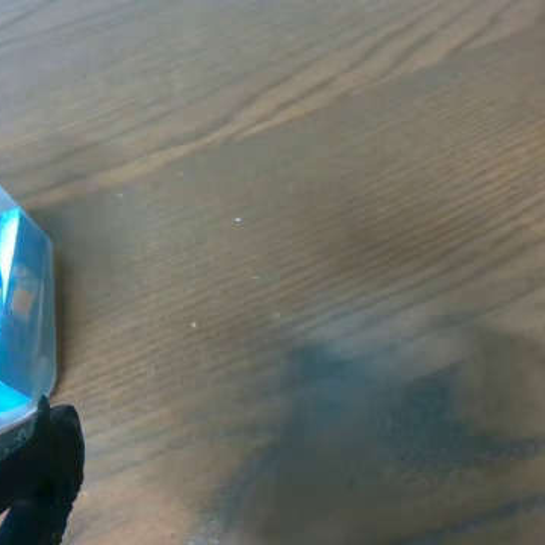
Which way is the container located at <12, 305>, left or right of the gripper jaws?
A. left B. right
A
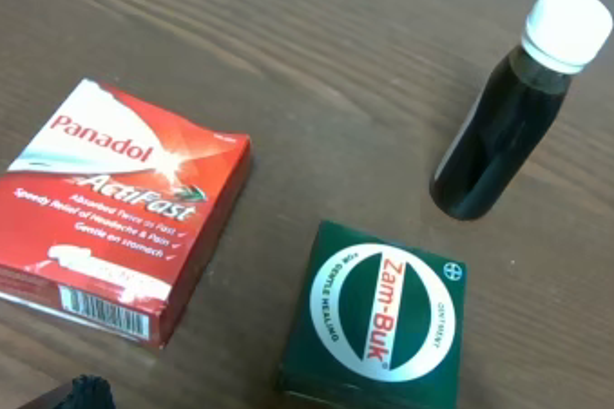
Which way is the little dark bottle located at <500, 133>, left or right of the gripper jaws?
A. left B. right
B
